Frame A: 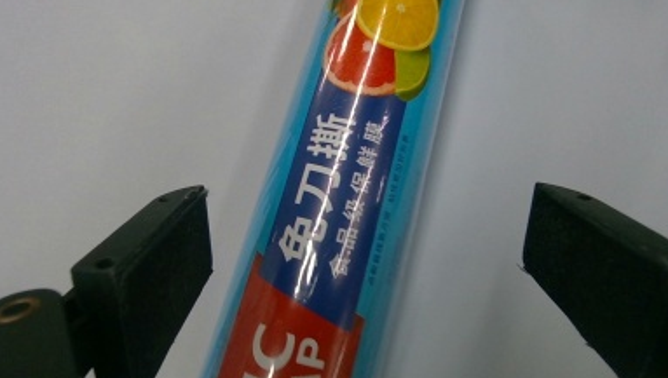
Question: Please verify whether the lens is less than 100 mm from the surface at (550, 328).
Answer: No

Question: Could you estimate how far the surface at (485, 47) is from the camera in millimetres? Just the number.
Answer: 181

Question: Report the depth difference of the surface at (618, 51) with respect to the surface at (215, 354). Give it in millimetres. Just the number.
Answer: 55

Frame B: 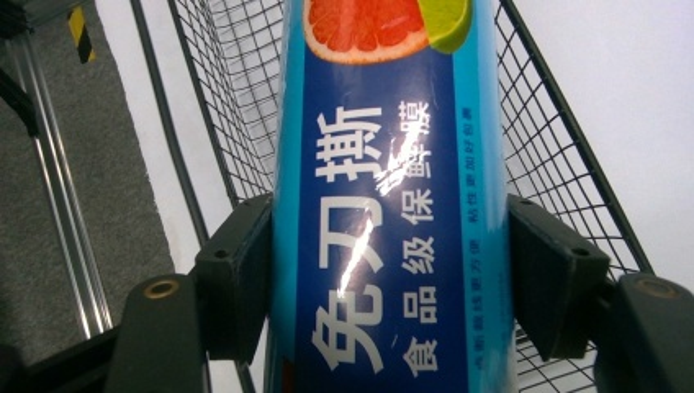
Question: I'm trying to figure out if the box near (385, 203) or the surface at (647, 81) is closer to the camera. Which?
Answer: box near (385, 203)

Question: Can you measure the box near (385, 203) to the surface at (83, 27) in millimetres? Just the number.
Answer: 1497

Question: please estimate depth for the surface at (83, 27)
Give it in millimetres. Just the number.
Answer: 1152

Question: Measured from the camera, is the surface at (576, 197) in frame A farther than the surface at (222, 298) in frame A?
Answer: No

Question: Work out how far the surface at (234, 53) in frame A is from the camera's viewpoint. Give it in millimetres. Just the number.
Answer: 198

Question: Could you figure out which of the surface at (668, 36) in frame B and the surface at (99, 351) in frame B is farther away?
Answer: surface at (668, 36) in frame B

